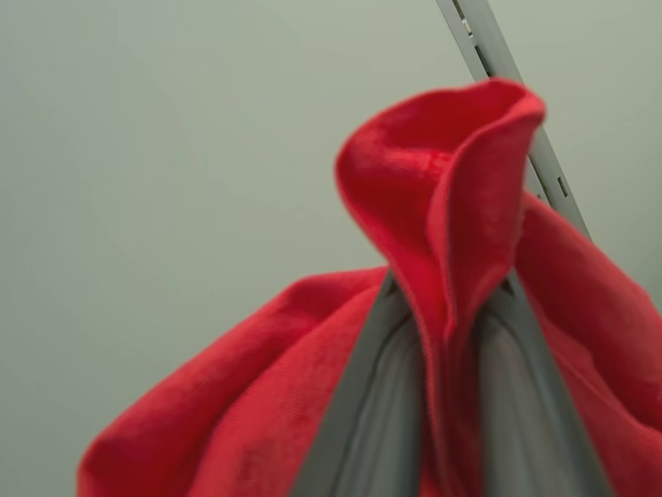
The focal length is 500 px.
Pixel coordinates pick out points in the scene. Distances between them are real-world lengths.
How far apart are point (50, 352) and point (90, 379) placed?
4.0 cm

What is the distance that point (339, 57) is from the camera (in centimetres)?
55.2

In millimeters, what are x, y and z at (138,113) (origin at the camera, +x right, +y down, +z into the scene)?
(-171, -125, 478)

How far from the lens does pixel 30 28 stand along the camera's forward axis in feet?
1.44

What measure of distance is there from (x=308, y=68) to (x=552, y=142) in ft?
1.34

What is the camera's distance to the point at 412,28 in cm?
58.8

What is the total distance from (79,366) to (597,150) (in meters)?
0.76

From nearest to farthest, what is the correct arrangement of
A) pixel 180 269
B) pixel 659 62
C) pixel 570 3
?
pixel 180 269 → pixel 570 3 → pixel 659 62

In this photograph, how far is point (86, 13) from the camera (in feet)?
1.48

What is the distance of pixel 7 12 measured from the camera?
0.43 meters

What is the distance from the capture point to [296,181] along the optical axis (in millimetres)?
549

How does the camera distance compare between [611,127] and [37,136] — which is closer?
[37,136]

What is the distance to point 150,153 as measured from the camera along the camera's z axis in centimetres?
48.7

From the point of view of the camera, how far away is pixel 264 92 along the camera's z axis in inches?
20.56

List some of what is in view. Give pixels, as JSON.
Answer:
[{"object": "red cloth", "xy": [446, 159]}]

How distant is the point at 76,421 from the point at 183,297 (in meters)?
0.13

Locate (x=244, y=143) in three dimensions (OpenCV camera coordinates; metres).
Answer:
(-0.085, -0.109, 0.520)

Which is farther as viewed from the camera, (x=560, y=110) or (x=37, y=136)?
(x=560, y=110)
